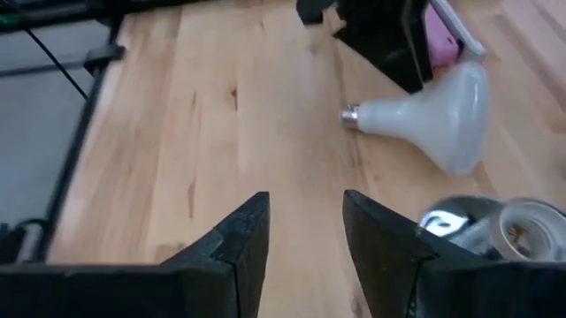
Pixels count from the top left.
[request] Which one is deeper in the image, the point at 524,62 or the point at 59,25? Use a full sentence.
[reply] In this photo, of the point at 59,25 and the point at 524,62, the more distant one is the point at 59,25.
[request] Quick one: the point at 378,93 or the point at 166,49, which is farther out from the camera? Use a full sentence.
[reply] As for the point at 166,49 and the point at 378,93, the farther away is the point at 166,49.
[request] is the point at 402,296 further away than 40 mm from cam
[reply] yes
[request] Q: distance between the point at 59,25 and the point at 98,39 (mm)? Use a full sentence.
[reply] Measured point to point, the point at 59,25 and the point at 98,39 are 96 mm apart.
